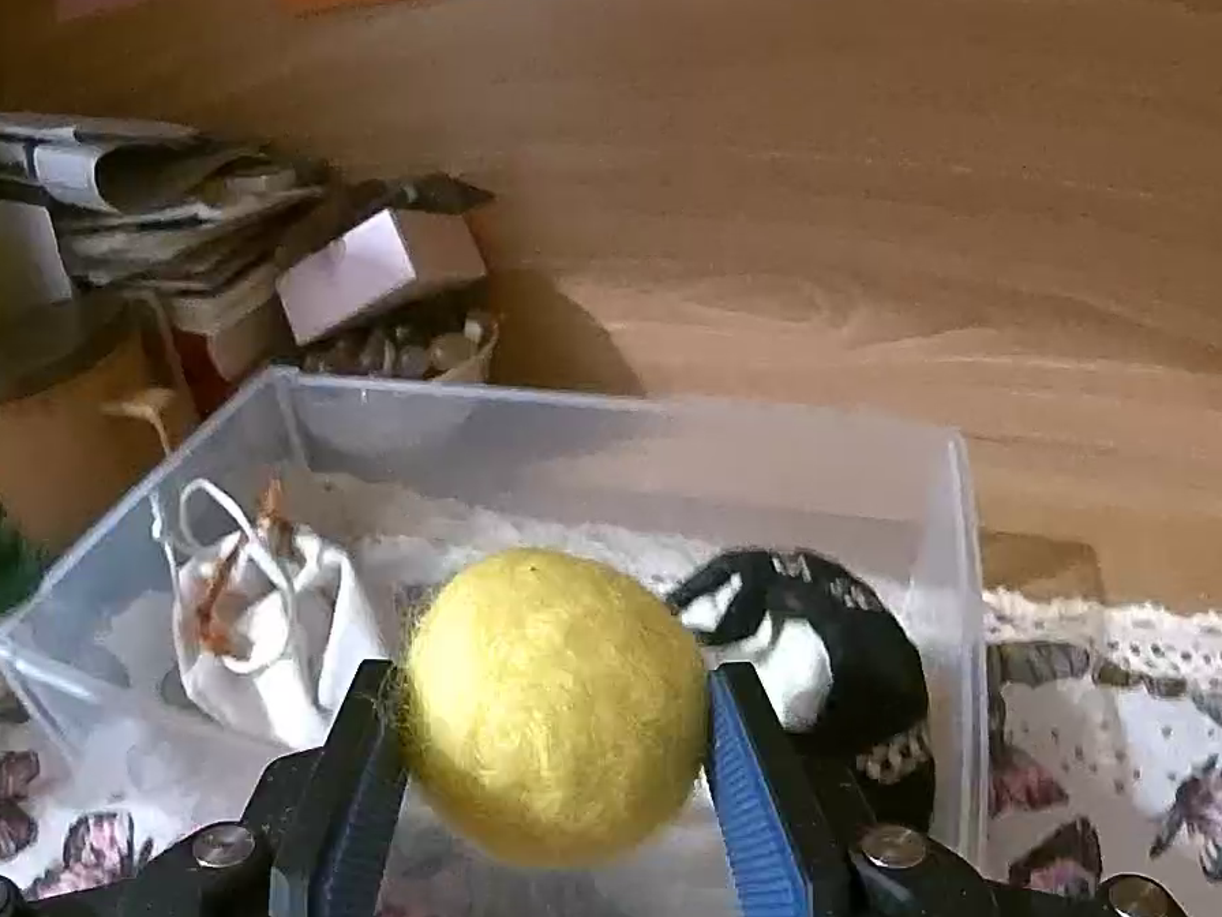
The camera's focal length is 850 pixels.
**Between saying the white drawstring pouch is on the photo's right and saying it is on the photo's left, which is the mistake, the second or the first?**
the first

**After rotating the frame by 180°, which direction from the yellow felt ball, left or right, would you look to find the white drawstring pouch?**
right

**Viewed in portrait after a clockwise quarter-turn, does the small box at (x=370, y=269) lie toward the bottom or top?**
top

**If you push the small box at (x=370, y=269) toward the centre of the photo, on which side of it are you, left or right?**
left

